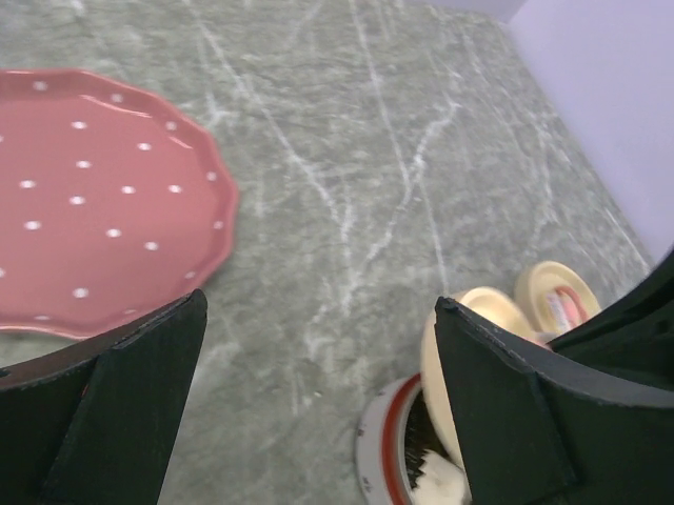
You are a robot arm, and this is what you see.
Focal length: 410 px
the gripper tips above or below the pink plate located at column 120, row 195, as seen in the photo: Below.
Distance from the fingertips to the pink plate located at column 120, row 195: 205 millimetres.
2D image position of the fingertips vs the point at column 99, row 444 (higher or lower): Higher.
